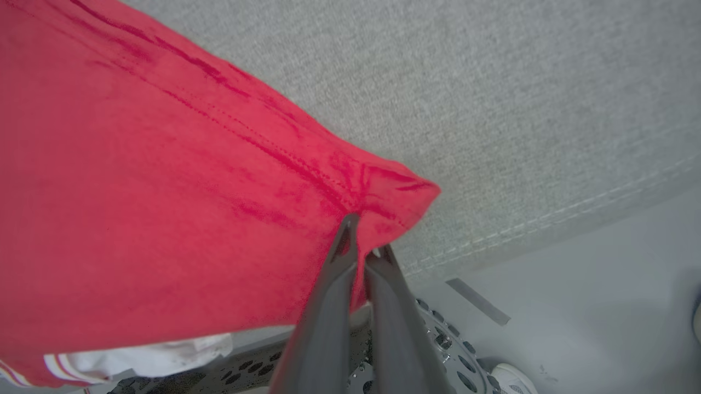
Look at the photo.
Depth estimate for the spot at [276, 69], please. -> 12.7 centimetres
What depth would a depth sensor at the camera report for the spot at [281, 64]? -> 12.6 centimetres
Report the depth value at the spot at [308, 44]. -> 12.1 centimetres
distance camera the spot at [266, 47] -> 12.5 centimetres
